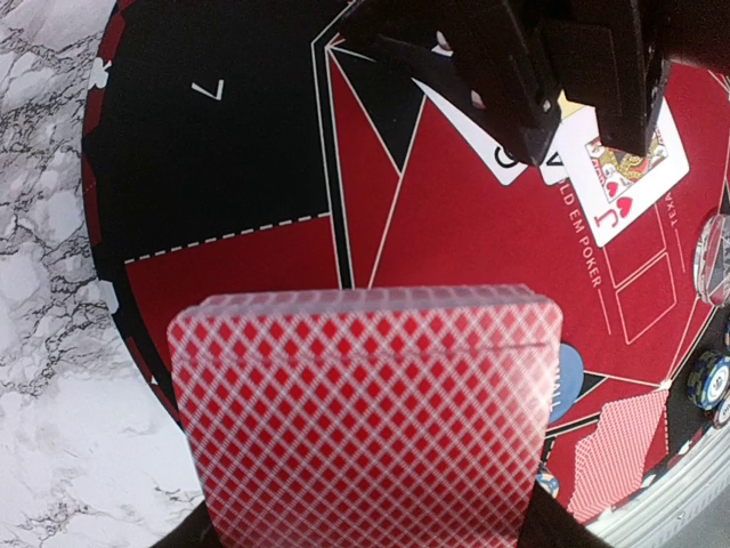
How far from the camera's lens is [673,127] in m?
0.157

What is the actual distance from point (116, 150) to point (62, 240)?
0.049 meters

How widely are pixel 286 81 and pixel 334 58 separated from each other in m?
0.021

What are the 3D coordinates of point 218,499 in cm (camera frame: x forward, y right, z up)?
(5.9, -2.8, -4.0)

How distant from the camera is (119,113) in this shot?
4.87 inches

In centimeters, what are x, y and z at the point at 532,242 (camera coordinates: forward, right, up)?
(15.9, 7.0, 1.7)

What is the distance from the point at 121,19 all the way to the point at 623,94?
18.3 cm

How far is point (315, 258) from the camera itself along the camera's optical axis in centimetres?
14.8

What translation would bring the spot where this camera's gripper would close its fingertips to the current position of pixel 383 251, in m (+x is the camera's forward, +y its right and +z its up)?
(0.058, 0.004, 0.065)

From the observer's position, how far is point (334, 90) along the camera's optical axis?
135 millimetres

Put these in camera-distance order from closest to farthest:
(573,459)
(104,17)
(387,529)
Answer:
(387,529), (104,17), (573,459)

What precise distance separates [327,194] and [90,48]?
13.0 centimetres

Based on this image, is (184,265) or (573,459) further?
(573,459)

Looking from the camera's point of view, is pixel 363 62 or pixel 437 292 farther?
pixel 363 62

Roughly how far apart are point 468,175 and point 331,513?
0.429 feet

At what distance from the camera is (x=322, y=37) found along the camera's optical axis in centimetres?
12.9

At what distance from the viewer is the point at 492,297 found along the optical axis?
59 mm

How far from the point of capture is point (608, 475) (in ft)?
0.667

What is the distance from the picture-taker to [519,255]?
0.523ft

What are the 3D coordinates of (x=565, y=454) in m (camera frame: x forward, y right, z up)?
(0.191, 0.113, -0.101)

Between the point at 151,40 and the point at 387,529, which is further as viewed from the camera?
the point at 151,40

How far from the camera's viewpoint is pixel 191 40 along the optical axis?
12.2 centimetres

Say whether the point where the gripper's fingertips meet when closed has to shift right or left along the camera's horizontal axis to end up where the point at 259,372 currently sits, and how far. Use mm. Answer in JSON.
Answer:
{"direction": "left", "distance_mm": 18}

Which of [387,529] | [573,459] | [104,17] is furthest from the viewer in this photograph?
[573,459]

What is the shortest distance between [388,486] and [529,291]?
0.135 feet

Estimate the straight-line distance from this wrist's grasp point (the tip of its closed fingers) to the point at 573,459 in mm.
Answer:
165

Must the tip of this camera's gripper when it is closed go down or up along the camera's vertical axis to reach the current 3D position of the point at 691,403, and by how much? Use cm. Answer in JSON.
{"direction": "down", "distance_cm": 3.6}
